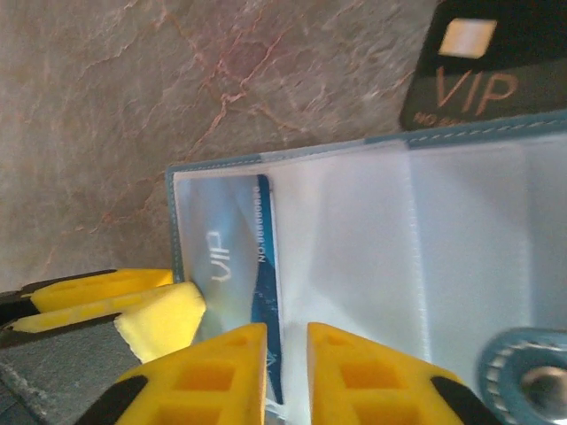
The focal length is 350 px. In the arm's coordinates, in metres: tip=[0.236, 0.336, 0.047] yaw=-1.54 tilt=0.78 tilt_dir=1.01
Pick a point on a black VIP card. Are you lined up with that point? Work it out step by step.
Black VIP card: pixel (483, 71)
Where the gripper would land if lowered straight down: (333, 316)
Error right in the picture ≈ 0.040 m
Error up in the picture ≈ 0.071 m
Picture right, in the arm's axes = (cos(yaw), sin(yaw)) = (cos(-1.54), sin(-1.54)) = (0.031, -1.000)
Picture up, in the arm's axes = (-sin(yaw), cos(yaw)) = (1.000, 0.031)
Move = error right × picture right + error up × picture up = 0.040 × (0.031, -1.000) + 0.071 × (1.000, 0.031) = (0.072, -0.038) m
Goal = tip + move = (0.236, 0.336) + (0.072, -0.038) = (0.308, 0.298) m
Length of the move = √(0.072² + (-0.038)²) = 0.081 m
Lined up (within 0.02 m)? 0.081 ≥ 0.02, so no
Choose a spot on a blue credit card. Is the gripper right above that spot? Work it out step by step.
Blue credit card: pixel (266, 266)
Where the gripper would land if lowered straight down: (333, 316)
Error right in the picture ≈ -0.025 m
Error up in the picture ≈ 0.014 m
Picture right, in the arm's axes = (cos(yaw), sin(yaw)) = (cos(-1.54), sin(-1.54)) = (0.031, -1.000)
Picture up, in the arm's axes = (-sin(yaw), cos(yaw)) = (1.000, 0.031)
Move = error right × picture right + error up × picture up = -0.025 × (0.031, -1.000) + 0.014 × (1.000, 0.031) = (0.013, 0.025) m
Goal = tip + move = (0.236, 0.336) + (0.013, 0.025) = (0.249, 0.361) m
Length of the move = √(0.013² + 0.025²) = 0.028 m
Lined up (within 0.02 m)? 0.028 ≥ 0.02, so no
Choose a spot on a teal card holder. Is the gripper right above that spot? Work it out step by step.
Teal card holder: pixel (496, 128)
Where the gripper would land if lowered straight down: (333, 316)
Error right in the picture ≈ 0.044 m
Error up in the picture ≈ 0.055 m
Picture right, in the arm's axes = (cos(yaw), sin(yaw)) = (cos(-1.54), sin(-1.54)) = (0.031, -1.000)
Picture up, in the arm's axes = (-sin(yaw), cos(yaw)) = (1.000, 0.031)
Move = error right × picture right + error up × picture up = 0.044 × (0.031, -1.000) + 0.055 × (1.000, 0.031) = (0.056, -0.042) m
Goal = tip + move = (0.236, 0.336) + (0.056, -0.042) = (0.292, 0.294) m
Length of the move = √(0.056² + (-0.042)²) = 0.070 m
Lined up (within 0.02 m)? 0.070 ≥ 0.02, so no
